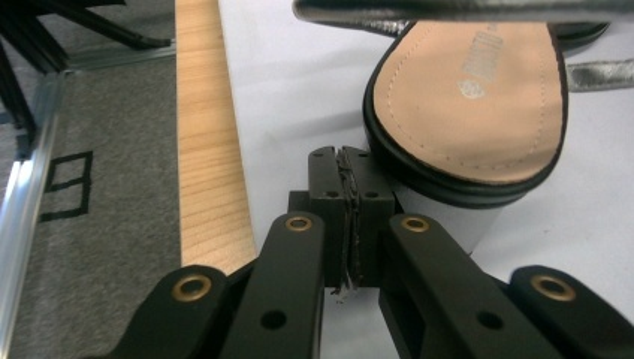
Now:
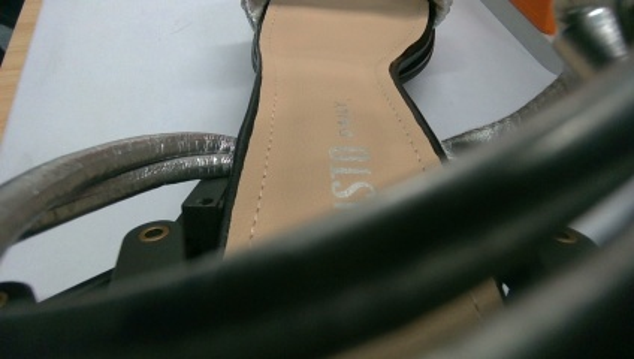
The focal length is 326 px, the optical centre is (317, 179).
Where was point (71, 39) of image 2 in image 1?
[260, 17]
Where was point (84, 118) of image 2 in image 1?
[308, 97]
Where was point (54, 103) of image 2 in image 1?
[271, 82]
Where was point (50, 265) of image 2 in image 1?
hidden
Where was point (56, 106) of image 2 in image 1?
[274, 85]
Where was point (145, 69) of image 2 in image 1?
[348, 46]
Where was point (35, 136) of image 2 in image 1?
[266, 115]
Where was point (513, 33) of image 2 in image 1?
out of view
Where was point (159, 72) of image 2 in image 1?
[363, 49]
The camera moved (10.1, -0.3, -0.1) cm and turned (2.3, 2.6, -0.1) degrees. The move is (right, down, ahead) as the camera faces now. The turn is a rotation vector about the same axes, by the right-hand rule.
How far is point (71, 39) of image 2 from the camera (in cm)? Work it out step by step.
Match in image 1: (260, 17)
Lens distortion: small
With the camera's turn undone = (260, 17) rotated by (-2.3, -2.6, 0.1) degrees = (246, 32)
Shift in x = 246 - 71 = 175 px
Pixels from centre = 246 - 317 = -71 px
Depth = (focal length * move right - pixels from centre * move ahead) / shift = (326 * 10.1 - (-71) * (-0.1)) / 175 = (3292.6 - 7.1) / 175 = 3285.5 / 175 = 18.8 cm
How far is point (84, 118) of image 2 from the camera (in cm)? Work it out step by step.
Match in image 1: (308, 97)
Lens distortion: small
With the camera's turn undone = (308, 97) rotated by (-2.3, -2.6, 0.1) degrees = (293, 111)
Shift in x = 293 - 84 = 209 px
Pixels from centre = 293 - 317 = -24 px
Depth = (focal length * move right - pixels from centre * move ahead) / shift = (326 * 10.1 - (-24) * (-0.1)) / 209 = (3292.6 - 2.4) / 209 = 3290.2 / 209 = 15.7 cm
